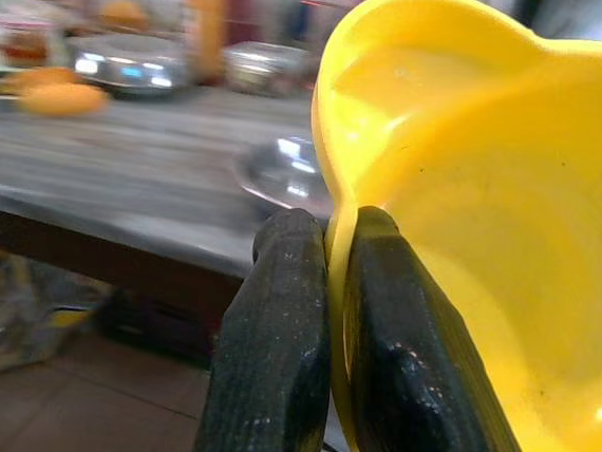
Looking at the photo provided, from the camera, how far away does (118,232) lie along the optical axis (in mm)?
299

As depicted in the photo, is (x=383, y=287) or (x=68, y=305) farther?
(x=68, y=305)

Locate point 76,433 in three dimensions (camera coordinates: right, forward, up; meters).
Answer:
(-0.462, 0.888, -0.426)

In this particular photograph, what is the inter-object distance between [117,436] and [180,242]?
0.795 meters

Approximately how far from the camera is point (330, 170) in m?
0.086

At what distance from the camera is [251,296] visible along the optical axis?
0.210ft

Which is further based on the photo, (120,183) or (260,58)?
(260,58)

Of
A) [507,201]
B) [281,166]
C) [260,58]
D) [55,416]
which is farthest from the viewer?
[55,416]

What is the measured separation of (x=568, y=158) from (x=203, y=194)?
27.2cm

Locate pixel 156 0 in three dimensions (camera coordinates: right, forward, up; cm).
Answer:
(-28.1, 81.3, 44.0)

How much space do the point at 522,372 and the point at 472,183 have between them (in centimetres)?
5.6

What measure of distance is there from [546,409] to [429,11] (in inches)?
4.36

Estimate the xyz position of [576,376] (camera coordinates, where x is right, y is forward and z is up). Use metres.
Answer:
(0.079, 0.124, -0.043)

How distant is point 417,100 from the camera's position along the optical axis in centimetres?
12.1

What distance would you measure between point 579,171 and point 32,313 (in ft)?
3.380

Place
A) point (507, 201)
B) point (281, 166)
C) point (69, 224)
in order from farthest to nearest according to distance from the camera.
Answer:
1. point (281, 166)
2. point (69, 224)
3. point (507, 201)

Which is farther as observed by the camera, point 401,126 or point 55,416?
point 55,416

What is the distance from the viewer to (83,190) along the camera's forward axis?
332 millimetres

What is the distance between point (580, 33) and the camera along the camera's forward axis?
0.579 m

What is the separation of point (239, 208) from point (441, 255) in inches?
8.89

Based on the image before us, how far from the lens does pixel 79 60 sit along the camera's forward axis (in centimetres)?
56.2

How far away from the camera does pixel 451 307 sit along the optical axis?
0.210ft

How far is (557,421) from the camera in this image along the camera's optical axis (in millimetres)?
119
